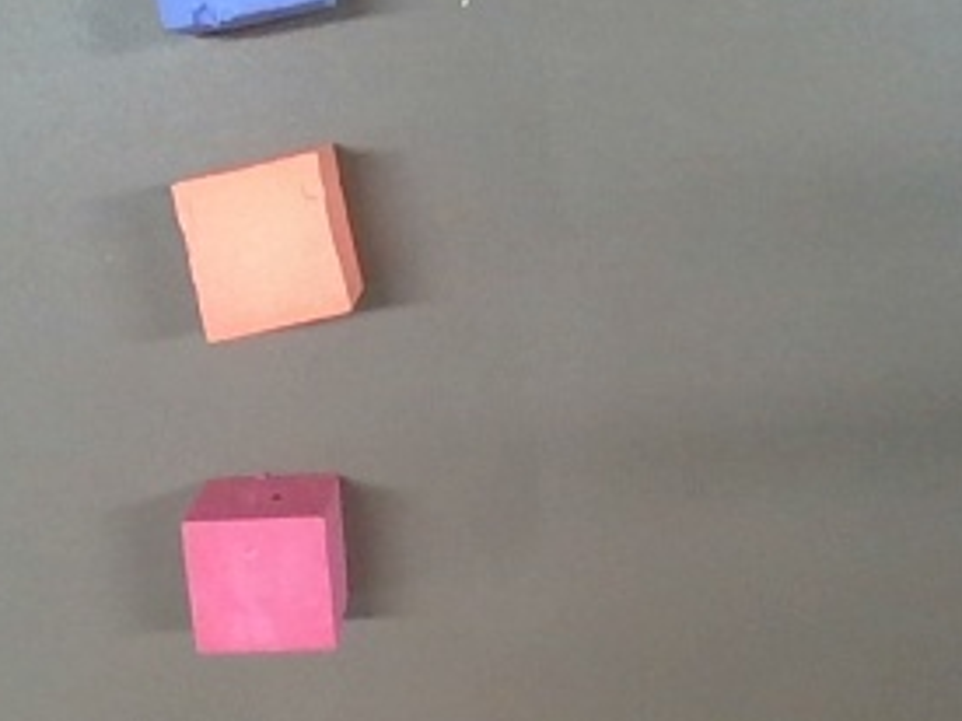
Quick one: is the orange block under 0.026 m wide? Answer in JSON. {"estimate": false}
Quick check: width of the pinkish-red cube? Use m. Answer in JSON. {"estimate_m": 0.065}
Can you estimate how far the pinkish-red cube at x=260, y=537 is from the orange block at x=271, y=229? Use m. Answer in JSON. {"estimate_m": 0.126}
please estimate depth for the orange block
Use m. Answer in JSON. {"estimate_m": 0.515}
